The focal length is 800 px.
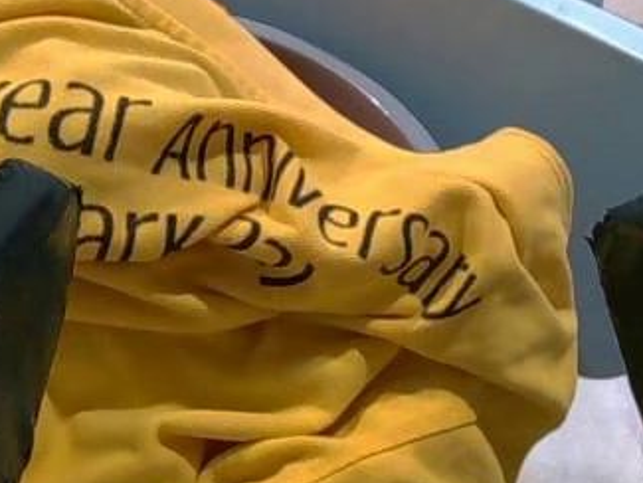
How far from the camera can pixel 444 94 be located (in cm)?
41.4

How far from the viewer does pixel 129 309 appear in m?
0.253

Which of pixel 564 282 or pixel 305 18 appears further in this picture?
pixel 305 18

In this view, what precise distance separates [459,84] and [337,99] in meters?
0.065

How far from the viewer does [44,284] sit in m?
0.088

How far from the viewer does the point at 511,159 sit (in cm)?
30.8

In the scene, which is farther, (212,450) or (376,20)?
(376,20)

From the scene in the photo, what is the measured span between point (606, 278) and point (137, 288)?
0.172 meters

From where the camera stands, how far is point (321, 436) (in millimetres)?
278

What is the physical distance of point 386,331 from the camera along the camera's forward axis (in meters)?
0.278

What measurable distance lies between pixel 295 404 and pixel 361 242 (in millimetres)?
60

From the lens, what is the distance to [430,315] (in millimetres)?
280

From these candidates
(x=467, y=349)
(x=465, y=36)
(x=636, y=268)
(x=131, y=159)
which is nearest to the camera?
(x=636, y=268)

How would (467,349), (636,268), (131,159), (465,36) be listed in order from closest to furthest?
(636,268) < (131,159) < (467,349) < (465,36)

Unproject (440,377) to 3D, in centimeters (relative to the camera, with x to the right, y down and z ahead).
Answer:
(4.2, 4.8, 29.6)

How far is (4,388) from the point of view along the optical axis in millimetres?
77

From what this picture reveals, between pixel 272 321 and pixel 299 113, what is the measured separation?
73mm

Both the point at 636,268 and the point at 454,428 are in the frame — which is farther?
the point at 454,428

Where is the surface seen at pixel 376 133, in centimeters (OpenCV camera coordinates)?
(2.6, -5.1, 38.0)

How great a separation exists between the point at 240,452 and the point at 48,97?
13.0 cm

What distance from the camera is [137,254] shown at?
0.798 ft

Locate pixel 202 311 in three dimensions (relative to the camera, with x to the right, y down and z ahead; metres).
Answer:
(-0.039, 0.023, 0.261)

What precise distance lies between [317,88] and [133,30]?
146mm
